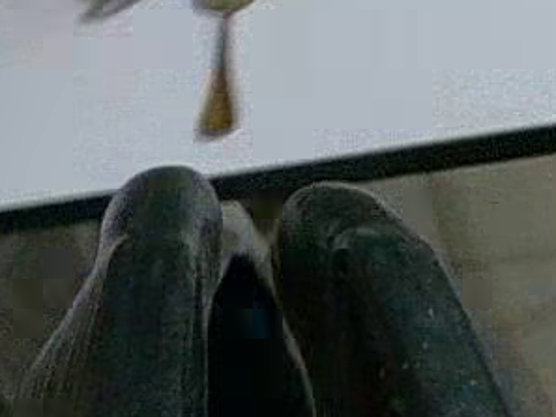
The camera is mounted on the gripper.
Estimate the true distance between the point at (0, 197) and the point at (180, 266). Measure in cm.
26

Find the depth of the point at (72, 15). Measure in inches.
17

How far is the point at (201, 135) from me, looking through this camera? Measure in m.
0.32

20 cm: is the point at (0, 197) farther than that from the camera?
Yes

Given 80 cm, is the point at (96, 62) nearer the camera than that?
Yes

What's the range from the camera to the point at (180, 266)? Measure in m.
0.07

